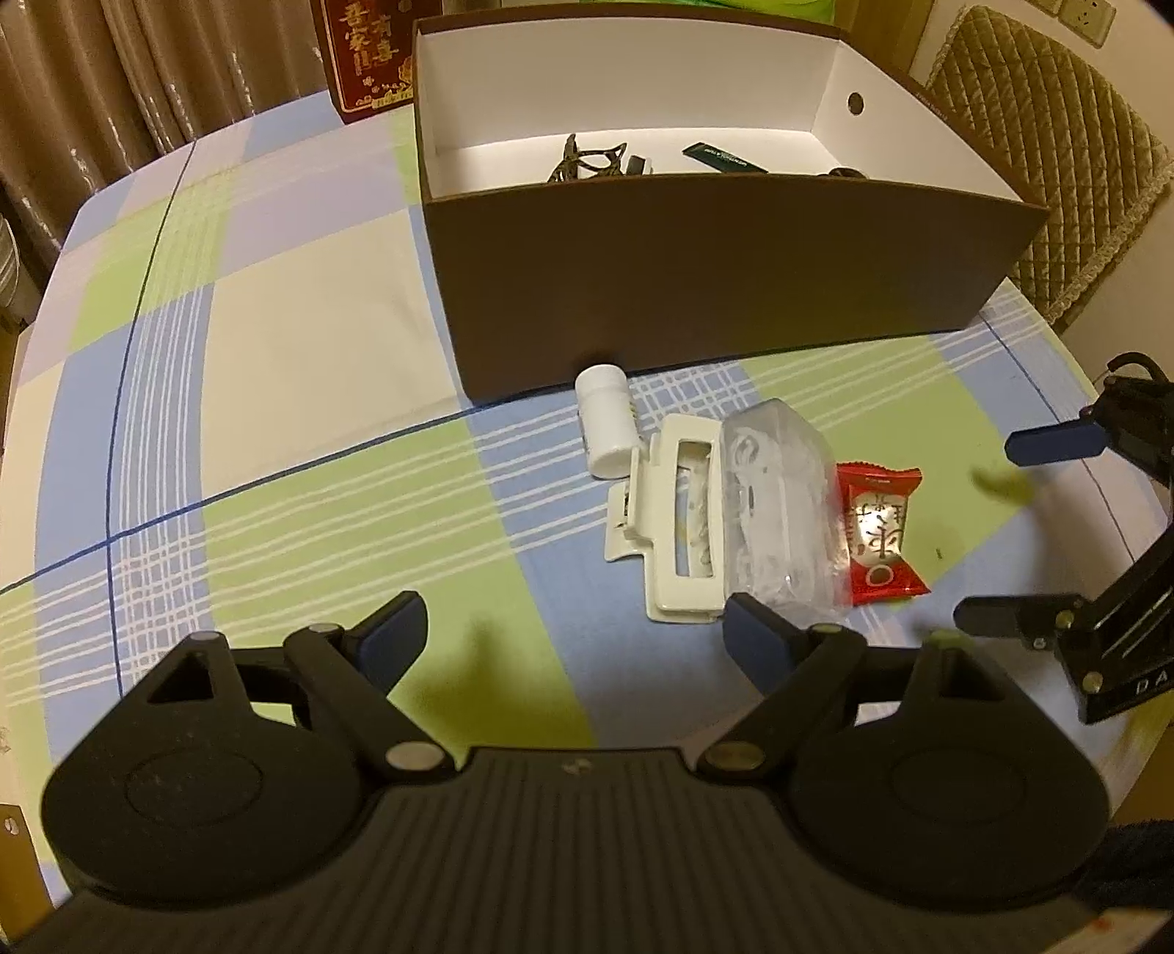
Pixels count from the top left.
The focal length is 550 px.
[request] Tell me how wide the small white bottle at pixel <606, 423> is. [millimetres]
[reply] That'd be about 27 mm.
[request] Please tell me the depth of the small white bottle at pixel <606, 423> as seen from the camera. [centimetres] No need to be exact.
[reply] 26 cm from the camera.
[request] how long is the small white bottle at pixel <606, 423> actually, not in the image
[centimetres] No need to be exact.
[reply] around 6 cm
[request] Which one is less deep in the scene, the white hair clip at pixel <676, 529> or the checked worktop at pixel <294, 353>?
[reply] the white hair clip
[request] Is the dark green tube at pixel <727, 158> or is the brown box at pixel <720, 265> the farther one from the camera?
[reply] The farther one is the dark green tube.
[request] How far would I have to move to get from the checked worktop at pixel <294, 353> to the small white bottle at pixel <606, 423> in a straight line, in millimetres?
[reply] It's about 199 mm.
